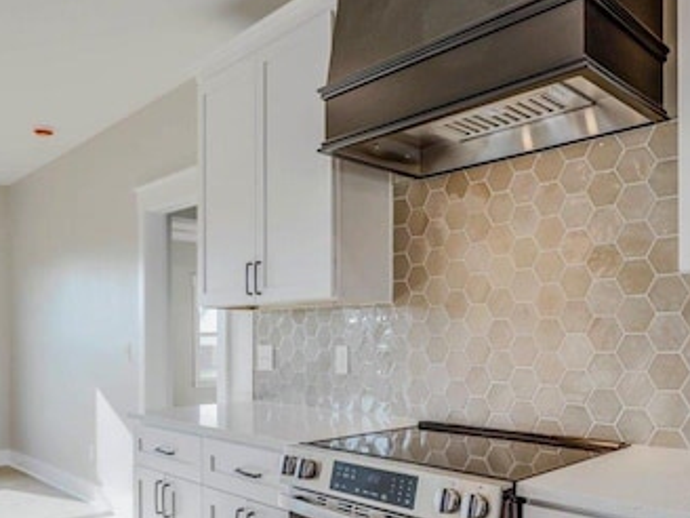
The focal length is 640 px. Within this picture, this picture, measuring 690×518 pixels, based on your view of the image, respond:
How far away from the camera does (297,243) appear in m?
2.41

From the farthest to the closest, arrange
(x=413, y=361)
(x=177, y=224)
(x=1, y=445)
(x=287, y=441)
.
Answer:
(x=1, y=445) > (x=177, y=224) > (x=413, y=361) > (x=287, y=441)

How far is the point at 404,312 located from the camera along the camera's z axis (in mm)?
2458

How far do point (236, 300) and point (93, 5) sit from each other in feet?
4.93

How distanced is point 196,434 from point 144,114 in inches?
103

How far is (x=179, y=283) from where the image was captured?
5.49 m

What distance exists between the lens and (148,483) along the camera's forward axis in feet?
9.18

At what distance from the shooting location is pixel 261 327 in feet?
10.5

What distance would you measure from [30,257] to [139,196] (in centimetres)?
238

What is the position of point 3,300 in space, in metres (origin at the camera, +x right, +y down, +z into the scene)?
(-3.32, 0.43, 6.57)

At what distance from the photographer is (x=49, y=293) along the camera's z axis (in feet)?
18.8

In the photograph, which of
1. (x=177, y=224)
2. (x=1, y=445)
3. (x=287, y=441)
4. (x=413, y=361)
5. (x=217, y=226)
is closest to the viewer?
(x=287, y=441)

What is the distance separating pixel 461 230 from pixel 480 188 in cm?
16

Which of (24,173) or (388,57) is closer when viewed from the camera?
(388,57)

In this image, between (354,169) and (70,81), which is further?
(70,81)

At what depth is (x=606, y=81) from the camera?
1.42 meters

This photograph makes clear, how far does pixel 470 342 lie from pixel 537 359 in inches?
10.9

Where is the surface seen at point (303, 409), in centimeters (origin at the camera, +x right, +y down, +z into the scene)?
(-17, 67, 280)

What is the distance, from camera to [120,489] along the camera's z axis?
4.38m

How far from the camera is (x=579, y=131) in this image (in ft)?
6.02

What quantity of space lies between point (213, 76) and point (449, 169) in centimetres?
126

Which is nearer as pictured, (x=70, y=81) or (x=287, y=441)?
(x=287, y=441)

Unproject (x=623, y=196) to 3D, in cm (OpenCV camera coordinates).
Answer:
(81, -18, 182)
